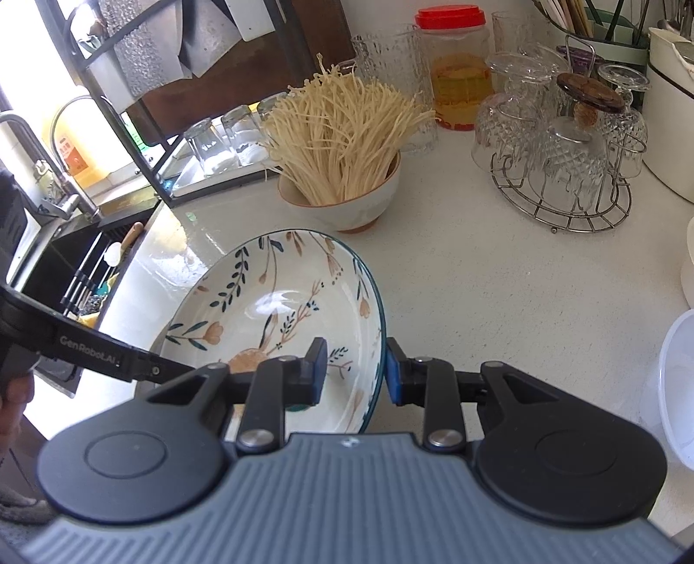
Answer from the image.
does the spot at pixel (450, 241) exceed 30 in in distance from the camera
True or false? false
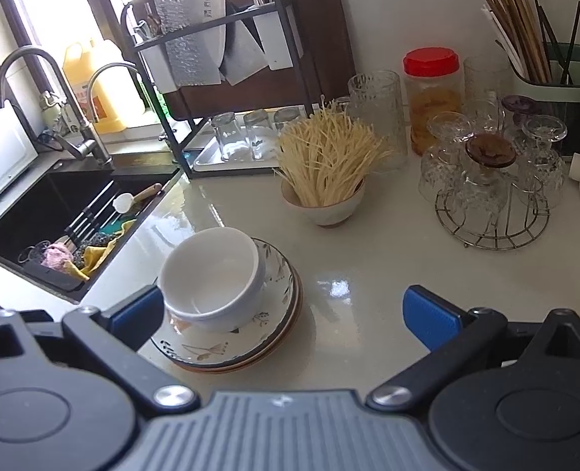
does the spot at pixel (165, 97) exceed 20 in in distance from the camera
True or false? true
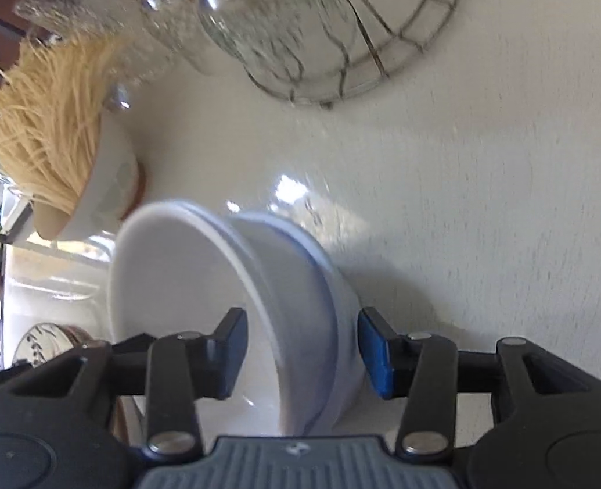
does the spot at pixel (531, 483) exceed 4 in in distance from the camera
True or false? false
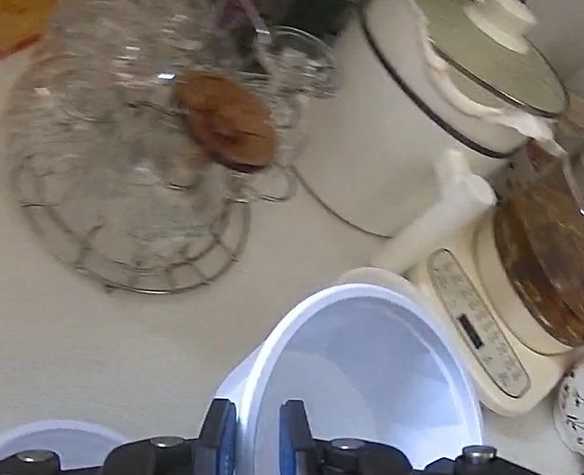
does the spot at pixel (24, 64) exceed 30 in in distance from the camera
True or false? false
